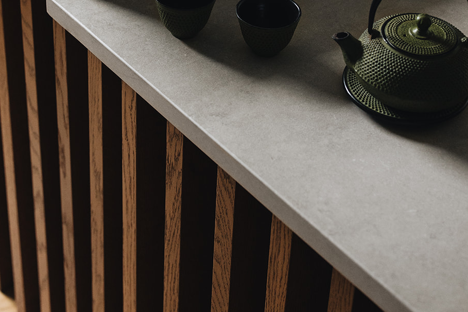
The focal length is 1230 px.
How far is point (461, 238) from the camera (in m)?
1.131
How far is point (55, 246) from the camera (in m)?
1.728
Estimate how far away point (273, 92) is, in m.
1.277
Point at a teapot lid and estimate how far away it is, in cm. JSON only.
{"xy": [419, 35], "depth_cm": 123.0}
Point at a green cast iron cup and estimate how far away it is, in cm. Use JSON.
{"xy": [267, 21], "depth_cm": 134.6}
